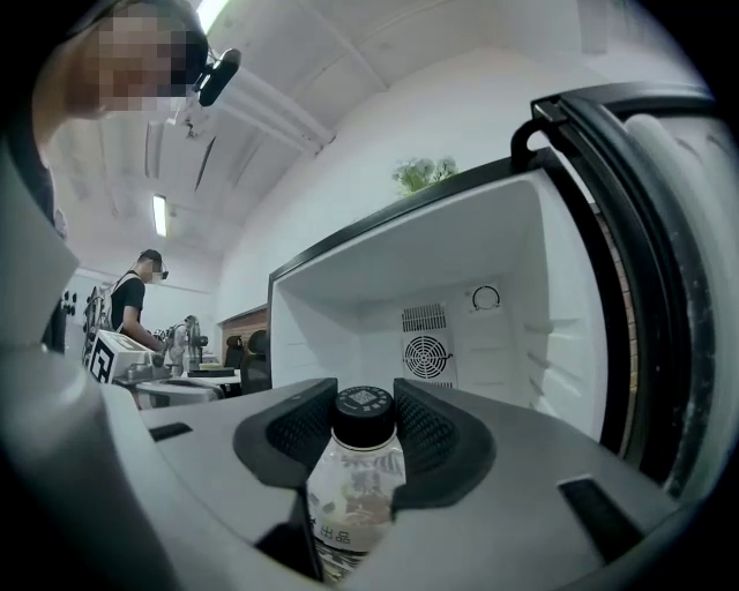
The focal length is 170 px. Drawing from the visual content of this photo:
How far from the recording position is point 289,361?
280 mm

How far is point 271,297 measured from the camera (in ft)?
0.949

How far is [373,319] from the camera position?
40.6 cm

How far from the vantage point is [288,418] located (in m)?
0.061

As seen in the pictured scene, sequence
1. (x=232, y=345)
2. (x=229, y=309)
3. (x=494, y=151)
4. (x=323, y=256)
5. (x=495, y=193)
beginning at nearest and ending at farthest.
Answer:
(x=495, y=193) < (x=323, y=256) < (x=494, y=151) < (x=232, y=345) < (x=229, y=309)

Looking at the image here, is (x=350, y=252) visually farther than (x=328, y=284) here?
No

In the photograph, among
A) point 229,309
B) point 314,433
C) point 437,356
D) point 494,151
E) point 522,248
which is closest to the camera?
point 314,433

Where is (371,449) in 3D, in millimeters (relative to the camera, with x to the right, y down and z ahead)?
(1, 93, 82)

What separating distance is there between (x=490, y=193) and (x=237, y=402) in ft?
0.683

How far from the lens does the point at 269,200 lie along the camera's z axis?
1976 millimetres

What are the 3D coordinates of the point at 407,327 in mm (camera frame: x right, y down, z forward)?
(80, 74, 356)

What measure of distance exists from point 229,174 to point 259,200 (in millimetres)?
596

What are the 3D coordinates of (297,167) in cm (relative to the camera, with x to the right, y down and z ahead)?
(-81.1, -141.0, 165.0)

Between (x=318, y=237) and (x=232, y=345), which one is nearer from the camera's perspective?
(x=318, y=237)

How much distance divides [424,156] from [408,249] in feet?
2.877

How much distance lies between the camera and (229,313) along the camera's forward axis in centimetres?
226.9

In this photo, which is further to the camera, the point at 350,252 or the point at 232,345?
the point at 232,345

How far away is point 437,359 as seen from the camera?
30.4 cm

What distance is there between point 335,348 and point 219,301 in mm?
3860

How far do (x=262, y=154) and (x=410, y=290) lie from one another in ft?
8.108

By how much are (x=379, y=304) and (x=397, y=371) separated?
0.155m

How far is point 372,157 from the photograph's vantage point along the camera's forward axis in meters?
0.952

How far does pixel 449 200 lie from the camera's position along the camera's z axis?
0.417 ft
